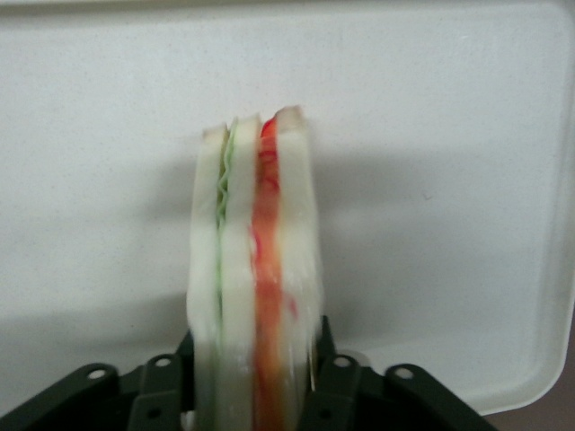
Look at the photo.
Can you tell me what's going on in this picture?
A black two-fingered gripper is at a wrapped sandwich with red and green fillings, over a plain white tray.
Need depth of the spot at pixel x=316, y=267 from the camera. Report lengths in m. Format: JSON
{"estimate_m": 0.130}
Next: the spot at pixel x=294, y=296 or the spot at pixel x=40, y=360, which is closer to the camera? Format: JSON
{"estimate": "spot at pixel x=294, y=296"}
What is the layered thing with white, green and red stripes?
A wrapped sandwich
Checking: how far is the sandwich seen at x=254, y=269 from my camera right now, in m? Format: JSON
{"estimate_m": 0.127}
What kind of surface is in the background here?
It's a smooth white tray with a raised rim and rounded corners.
Please determine how far apart the sandwich seen at x=254, y=269 and the spot at pixel x=275, y=142 are. Report lengths in m. Format: JSON
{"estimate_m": 0.057}
